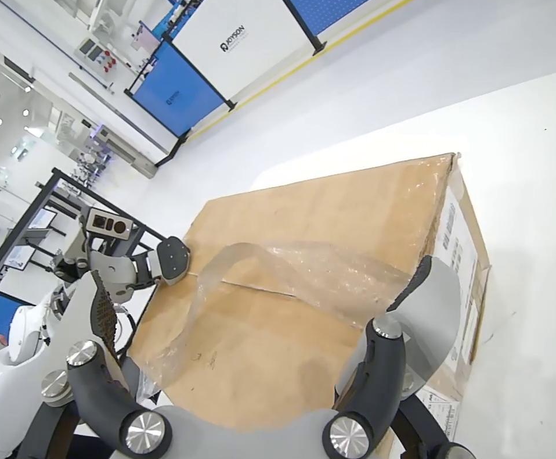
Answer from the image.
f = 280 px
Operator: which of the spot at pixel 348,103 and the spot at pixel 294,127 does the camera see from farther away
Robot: the spot at pixel 294,127
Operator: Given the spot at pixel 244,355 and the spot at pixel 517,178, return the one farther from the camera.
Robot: the spot at pixel 517,178
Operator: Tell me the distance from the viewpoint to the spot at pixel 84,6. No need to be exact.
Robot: 4.0 metres
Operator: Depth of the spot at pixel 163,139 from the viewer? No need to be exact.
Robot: 4.6 metres
